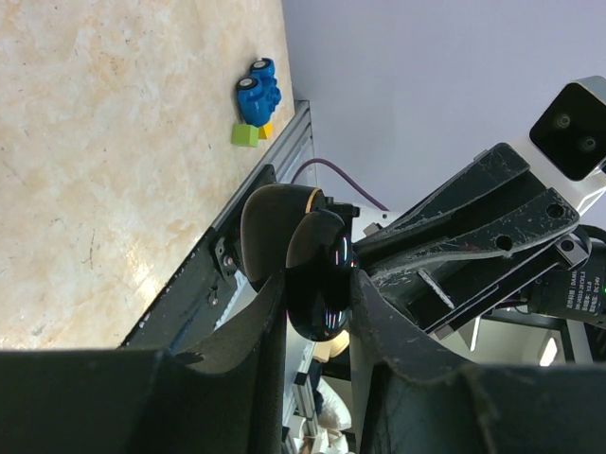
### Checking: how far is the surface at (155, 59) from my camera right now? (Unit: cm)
37.7

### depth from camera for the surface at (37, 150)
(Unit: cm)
27.8

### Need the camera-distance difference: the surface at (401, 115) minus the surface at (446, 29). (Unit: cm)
11.9

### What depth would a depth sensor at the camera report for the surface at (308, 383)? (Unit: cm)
91.2

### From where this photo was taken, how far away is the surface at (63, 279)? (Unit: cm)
31.0

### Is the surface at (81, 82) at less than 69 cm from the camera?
Yes

